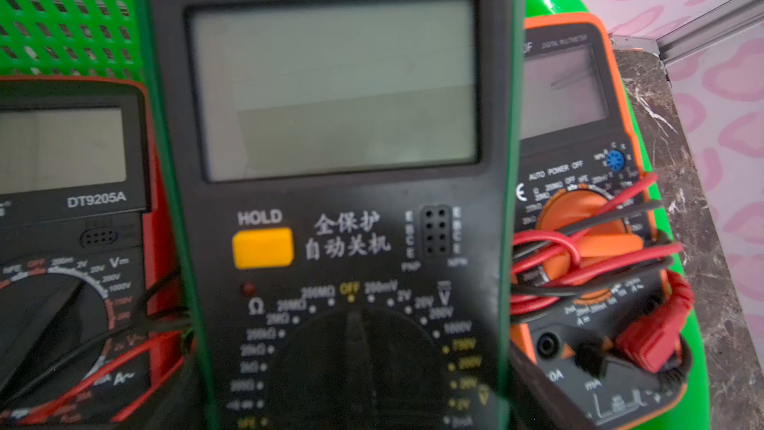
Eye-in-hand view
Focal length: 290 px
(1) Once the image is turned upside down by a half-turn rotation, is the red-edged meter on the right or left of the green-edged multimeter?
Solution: Right
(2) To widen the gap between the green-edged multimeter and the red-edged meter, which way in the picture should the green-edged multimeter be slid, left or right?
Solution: Right
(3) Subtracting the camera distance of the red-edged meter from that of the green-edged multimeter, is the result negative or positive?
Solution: Negative
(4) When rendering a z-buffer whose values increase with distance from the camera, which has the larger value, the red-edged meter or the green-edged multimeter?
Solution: The red-edged meter
